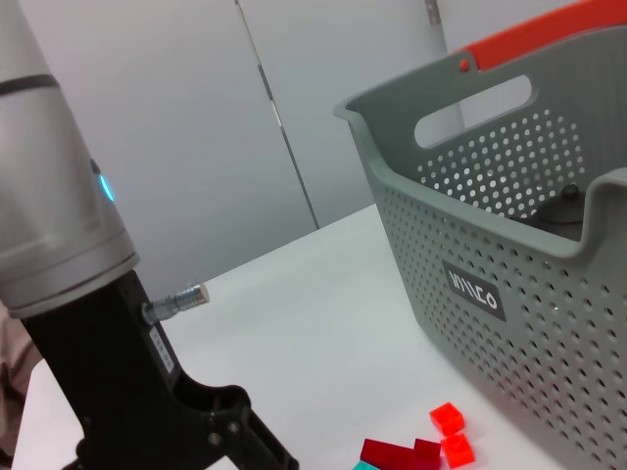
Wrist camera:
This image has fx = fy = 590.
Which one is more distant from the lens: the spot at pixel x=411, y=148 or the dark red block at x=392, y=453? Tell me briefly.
My answer is the spot at pixel x=411, y=148.
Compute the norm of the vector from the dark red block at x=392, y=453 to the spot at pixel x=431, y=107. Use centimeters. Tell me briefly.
That's roughly 25.9 centimetres.
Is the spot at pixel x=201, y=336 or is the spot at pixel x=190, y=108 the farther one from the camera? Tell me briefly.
The spot at pixel x=190, y=108 is further away.
